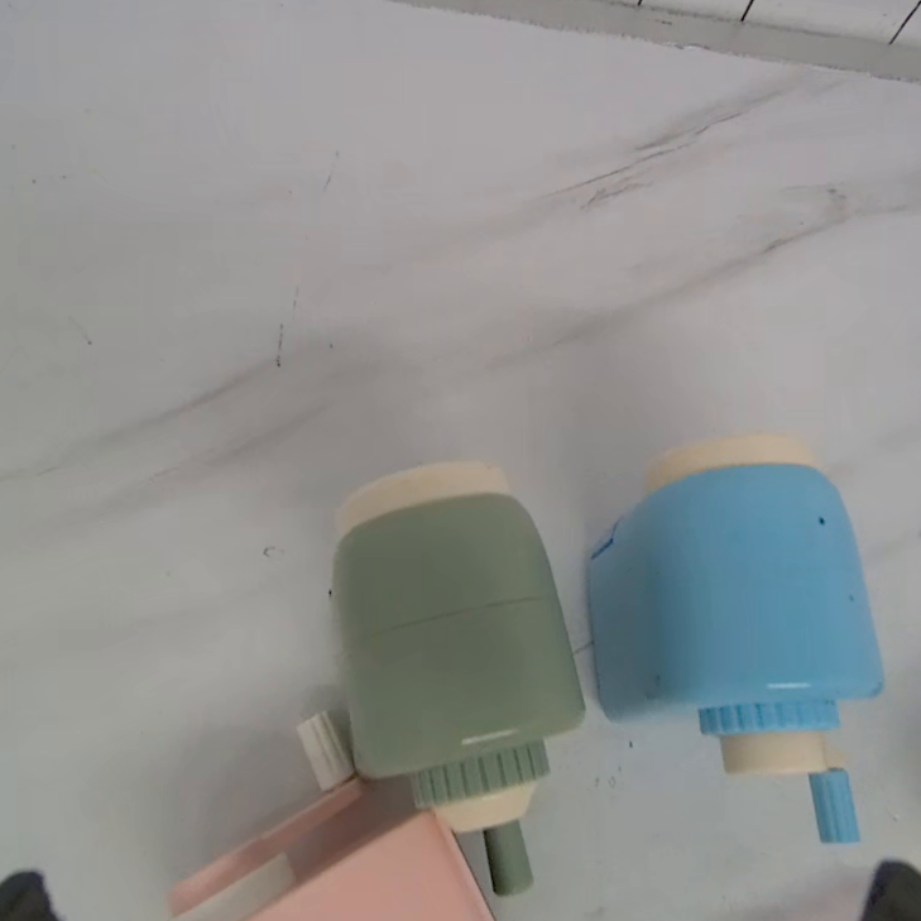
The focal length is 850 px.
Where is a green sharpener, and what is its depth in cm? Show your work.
Pixel: (452, 624)
Edges: (347, 695), (574, 667)
Span in the image = √((574 - 347)² + (695 - 667)²) = 229 px
Real span ≈ 5.4 cm
Depth = focal length · real span / span in the image = 850 · 5.4 / 229 = 20.0 cm
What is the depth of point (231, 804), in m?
0.249
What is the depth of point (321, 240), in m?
0.317
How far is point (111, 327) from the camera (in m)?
0.294
